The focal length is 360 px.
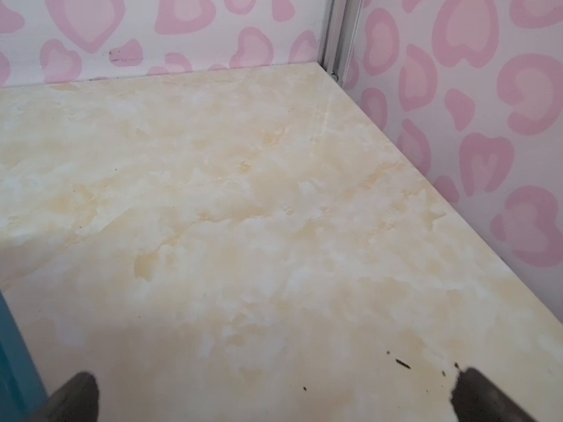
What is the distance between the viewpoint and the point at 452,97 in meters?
0.349

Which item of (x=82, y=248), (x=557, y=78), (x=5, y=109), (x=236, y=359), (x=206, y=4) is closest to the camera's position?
(x=236, y=359)

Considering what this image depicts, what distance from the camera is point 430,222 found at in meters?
0.283

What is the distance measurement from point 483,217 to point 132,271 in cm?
30.9

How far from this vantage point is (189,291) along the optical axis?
0.722 feet

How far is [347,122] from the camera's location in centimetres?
36.9

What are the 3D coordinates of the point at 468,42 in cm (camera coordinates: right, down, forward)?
(17.1, -14.4, 32.2)

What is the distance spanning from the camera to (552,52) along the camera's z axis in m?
0.264

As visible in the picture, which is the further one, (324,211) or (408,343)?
(324,211)

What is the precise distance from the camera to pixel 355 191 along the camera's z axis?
29.9 centimetres

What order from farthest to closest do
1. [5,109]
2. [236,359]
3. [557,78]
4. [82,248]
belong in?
1. [5,109]
2. [557,78]
3. [82,248]
4. [236,359]

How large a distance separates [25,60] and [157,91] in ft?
0.480

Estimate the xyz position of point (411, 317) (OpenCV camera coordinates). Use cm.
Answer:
(8.0, 6.1, 22.7)

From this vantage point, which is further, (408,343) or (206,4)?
(206,4)

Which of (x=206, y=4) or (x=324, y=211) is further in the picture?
(x=206, y=4)

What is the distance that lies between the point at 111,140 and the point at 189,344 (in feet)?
0.641

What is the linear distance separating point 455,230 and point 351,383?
14.7cm

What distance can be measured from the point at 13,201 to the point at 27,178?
2.4 cm

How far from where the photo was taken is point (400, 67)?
0.403 metres

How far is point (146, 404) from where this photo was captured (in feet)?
0.572

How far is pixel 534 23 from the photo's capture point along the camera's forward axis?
0.883ft

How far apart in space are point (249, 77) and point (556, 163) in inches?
11.96

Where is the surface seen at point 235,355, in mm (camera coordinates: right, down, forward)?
(-25, 72, 197)
